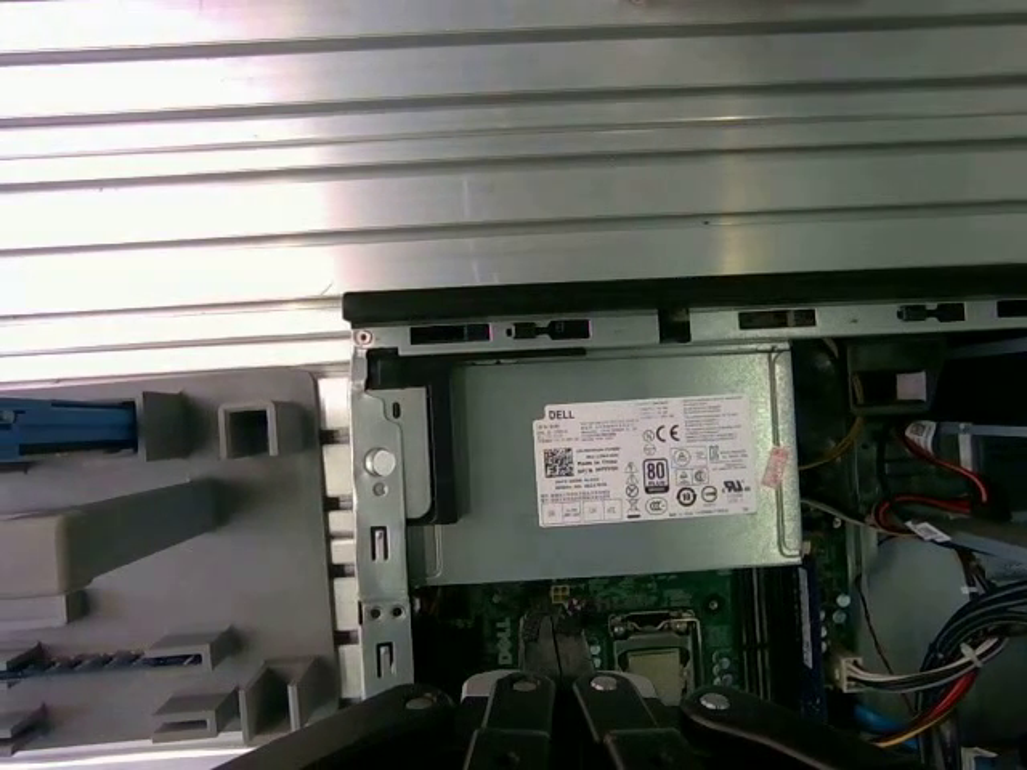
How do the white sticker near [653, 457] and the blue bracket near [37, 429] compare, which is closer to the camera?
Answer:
The white sticker.
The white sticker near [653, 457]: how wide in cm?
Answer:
4.2 centimetres.
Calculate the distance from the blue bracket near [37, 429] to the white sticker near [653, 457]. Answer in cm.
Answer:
25.4 centimetres.
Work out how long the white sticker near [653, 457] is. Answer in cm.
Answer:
7.7 centimetres.
